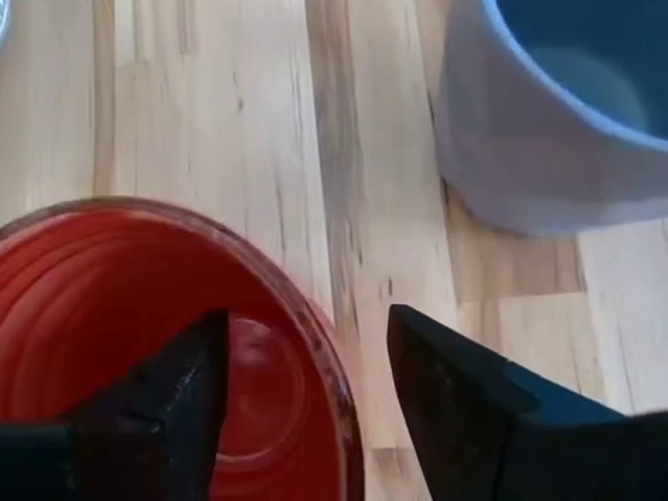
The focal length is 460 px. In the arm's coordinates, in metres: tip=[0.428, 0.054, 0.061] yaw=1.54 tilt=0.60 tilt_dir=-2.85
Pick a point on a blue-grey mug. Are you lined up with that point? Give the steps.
Blue-grey mug: at (573, 106)
Going straight down, the gripper lands at: (334, 332)
Offset right in the image ≈ 0.048 m
Offset up in the image ≈ 0.033 m
Image right, in the arm's axes = (cos(yaw), sin(yaw)) = (cos(1.54), sin(1.54)) = (0.031, 1.000)
Image up, in the arm's axes = (-sin(yaw), cos(yaw)) = (-1.000, 0.031)
Move = offset right × image right + offset up × image up = 0.048 × (0.031, 1.000) + 0.033 × (-1.000, 0.031) = (-0.032, 0.049) m
New position = tip + move = (0.428, 0.054) + (-0.032, 0.049) = (0.396, 0.103) m
Distance to move = √((-0.032)² + 0.049²) = 0.059 m
Lined up (within 0.02 m)? 0.059 ≥ 0.02, so no
